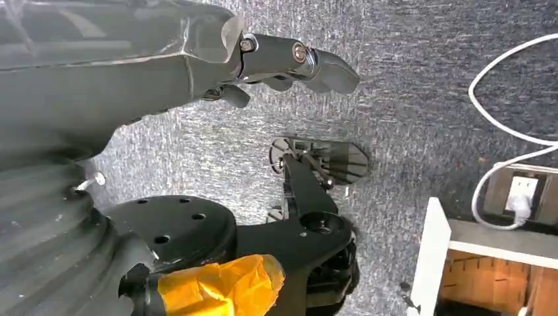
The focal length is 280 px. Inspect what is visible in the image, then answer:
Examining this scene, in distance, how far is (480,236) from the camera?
19.67 inches

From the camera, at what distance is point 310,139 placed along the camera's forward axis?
26.11 inches

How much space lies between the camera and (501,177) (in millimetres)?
534

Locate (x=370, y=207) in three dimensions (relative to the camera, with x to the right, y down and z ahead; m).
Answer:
(0.204, 0.113, 0.661)

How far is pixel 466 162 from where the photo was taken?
0.558 metres

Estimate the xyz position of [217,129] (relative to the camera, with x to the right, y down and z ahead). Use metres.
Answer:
(-0.179, -0.082, 0.770)

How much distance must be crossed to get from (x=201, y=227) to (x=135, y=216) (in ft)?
0.166

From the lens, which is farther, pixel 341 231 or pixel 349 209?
pixel 349 209

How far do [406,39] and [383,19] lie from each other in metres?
0.060

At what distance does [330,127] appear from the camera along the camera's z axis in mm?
648

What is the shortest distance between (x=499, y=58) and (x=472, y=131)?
0.135 metres

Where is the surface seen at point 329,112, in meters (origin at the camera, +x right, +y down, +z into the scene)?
(0.106, -0.105, 0.641)

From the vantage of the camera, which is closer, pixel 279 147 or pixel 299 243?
pixel 299 243

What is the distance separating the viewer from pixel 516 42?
19.00 inches

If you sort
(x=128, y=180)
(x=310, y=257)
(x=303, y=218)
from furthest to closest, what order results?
(x=128, y=180)
(x=303, y=218)
(x=310, y=257)

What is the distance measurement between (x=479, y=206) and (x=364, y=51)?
391 millimetres

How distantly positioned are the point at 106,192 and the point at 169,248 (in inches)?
40.64

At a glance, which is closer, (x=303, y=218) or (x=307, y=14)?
(x=303, y=218)

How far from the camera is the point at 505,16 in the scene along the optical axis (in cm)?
48.1

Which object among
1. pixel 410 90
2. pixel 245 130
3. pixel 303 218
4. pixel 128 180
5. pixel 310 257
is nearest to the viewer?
pixel 310 257

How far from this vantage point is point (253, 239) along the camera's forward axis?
254 mm

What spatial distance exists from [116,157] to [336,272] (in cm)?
92.7

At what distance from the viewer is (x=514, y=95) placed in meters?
0.501
